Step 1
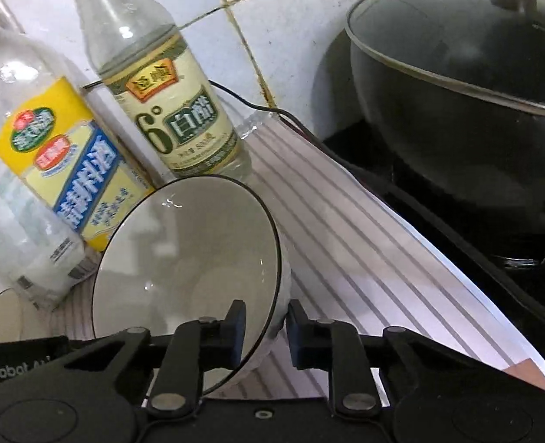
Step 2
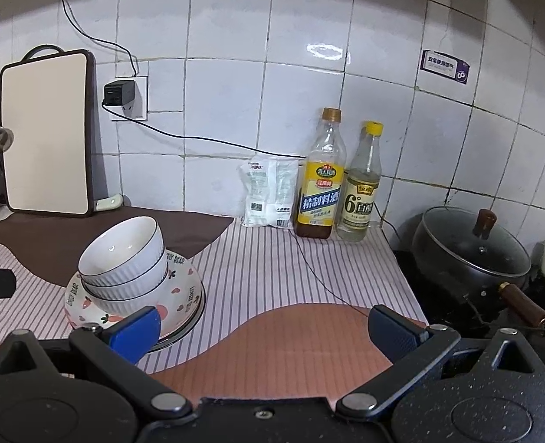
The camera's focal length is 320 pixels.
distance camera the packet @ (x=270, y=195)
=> 64.7 centimetres
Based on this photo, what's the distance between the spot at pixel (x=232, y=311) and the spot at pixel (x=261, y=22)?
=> 50.3 centimetres
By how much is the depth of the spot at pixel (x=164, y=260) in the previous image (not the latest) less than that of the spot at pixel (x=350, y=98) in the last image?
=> 41.0 centimetres
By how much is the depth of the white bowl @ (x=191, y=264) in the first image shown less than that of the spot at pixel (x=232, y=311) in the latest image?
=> 28.0 centimetres
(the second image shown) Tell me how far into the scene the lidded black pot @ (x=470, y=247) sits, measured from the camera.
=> 48.9 centimetres
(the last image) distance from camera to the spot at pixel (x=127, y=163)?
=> 65.1 centimetres
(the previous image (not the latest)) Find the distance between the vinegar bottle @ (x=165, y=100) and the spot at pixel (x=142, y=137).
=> 6.0 centimetres
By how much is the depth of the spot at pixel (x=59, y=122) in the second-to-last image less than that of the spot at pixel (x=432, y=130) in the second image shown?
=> 44.4 centimetres
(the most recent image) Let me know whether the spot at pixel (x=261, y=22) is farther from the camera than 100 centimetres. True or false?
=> False
